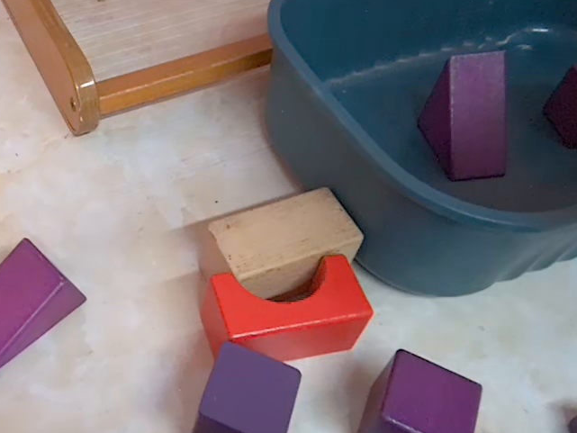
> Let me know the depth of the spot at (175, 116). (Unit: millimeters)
340 millimeters.
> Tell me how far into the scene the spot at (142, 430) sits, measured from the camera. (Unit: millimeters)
227 millimeters.
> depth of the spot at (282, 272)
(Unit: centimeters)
25.9 centimeters.
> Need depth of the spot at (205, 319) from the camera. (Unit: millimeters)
259 millimeters.
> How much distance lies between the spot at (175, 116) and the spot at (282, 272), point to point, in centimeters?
12.5 centimeters.
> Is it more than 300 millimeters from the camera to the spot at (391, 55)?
Yes.
